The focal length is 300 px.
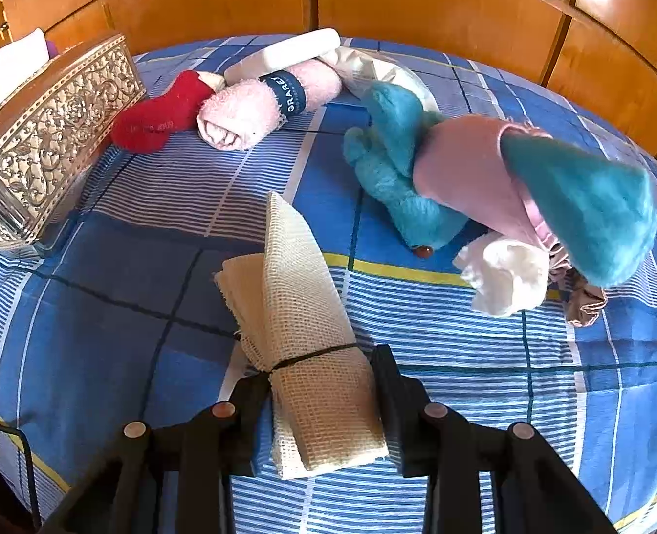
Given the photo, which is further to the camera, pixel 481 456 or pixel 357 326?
pixel 357 326

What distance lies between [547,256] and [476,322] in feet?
0.159

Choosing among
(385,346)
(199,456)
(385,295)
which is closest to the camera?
(199,456)

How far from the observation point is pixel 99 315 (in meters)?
0.122

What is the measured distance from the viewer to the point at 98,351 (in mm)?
113

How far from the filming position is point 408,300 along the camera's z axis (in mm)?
140

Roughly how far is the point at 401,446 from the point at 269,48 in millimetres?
209

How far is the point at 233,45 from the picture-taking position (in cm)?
31.6

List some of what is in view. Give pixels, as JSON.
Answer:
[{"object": "rolled mesh cloth", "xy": [308, 347]}]

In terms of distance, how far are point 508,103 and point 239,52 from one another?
1.087ft

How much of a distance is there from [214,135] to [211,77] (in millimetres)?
82

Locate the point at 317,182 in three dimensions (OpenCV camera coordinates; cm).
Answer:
(-0.7, -5.2, 17.9)

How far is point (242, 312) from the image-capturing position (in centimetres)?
11.8

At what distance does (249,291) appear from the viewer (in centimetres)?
12.0

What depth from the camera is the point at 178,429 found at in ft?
0.226

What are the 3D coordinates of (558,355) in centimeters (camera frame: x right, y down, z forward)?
(12.2, 4.6, 12.0)

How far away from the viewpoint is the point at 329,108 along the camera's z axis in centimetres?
22.6
